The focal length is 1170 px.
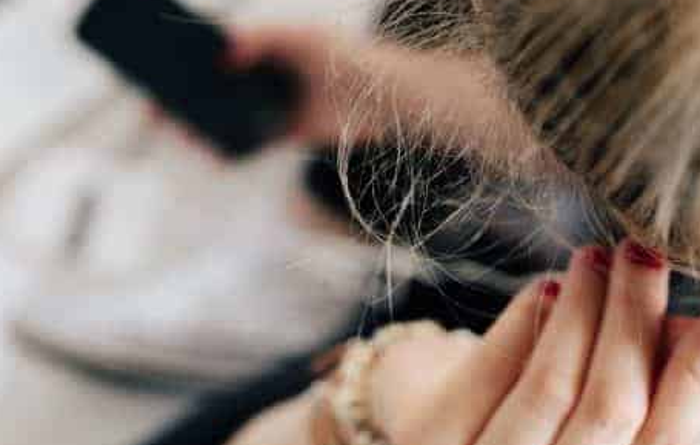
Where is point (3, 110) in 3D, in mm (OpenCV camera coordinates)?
(-233, -75, 801)

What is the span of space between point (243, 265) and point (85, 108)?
0.16 meters

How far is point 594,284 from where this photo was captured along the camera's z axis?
0.43 meters

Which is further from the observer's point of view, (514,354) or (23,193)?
(23,193)

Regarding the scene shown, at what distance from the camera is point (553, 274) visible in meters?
0.46

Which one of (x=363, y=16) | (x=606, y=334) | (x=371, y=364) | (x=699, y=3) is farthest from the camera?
(x=363, y=16)

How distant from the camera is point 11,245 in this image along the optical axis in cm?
86

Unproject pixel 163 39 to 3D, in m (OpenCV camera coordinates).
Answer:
(-0.12, -0.12, 0.78)

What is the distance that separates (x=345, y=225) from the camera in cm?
84

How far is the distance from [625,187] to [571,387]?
0.43 ft

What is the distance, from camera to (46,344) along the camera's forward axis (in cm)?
87

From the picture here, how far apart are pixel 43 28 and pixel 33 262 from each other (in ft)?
0.57

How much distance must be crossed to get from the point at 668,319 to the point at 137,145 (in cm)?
51

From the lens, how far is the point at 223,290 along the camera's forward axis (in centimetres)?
88

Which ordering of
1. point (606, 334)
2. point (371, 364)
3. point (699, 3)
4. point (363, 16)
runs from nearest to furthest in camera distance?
point (699, 3) < point (606, 334) < point (371, 364) < point (363, 16)

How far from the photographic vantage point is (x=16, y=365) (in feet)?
2.90

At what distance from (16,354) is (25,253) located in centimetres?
8

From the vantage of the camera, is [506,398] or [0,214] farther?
[0,214]

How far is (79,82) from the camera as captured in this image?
0.81 metres

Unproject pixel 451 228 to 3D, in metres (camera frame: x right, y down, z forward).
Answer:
(0.05, 0.00, 0.59)

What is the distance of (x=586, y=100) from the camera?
0.31 m

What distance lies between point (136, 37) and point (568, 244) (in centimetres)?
37
